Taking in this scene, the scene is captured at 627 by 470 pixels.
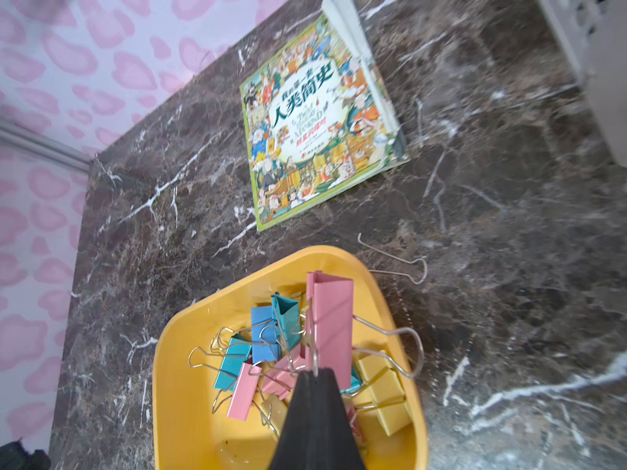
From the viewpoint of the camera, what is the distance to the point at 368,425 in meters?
0.212

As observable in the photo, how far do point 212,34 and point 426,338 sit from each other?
1.757 ft

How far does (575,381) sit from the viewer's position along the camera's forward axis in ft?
0.558

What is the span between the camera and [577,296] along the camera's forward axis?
178 millimetres

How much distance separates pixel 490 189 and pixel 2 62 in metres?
0.744

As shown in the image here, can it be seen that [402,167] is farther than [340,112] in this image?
No

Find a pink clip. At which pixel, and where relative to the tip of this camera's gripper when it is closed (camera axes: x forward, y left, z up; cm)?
(331,326), offset (-0.1, -0.7, 2.1)

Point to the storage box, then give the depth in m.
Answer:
[190,407], 0.268 m

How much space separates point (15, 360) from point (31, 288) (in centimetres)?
12.2

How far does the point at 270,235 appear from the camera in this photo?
12.46 inches

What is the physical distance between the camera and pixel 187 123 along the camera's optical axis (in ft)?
1.510

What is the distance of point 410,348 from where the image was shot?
0.716 feet

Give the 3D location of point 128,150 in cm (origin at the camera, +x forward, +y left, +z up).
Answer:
(54.9, 38.9, 16.6)

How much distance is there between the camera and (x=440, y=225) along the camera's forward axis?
228 mm

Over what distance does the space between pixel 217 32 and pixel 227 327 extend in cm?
45.4

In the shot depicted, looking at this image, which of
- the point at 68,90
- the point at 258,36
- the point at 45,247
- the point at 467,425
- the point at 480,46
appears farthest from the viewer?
the point at 45,247

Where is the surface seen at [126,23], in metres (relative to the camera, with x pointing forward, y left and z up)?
(0.419, 0.299, 0.316)

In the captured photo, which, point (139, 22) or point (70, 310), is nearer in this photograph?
point (139, 22)

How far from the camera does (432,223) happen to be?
0.232 m
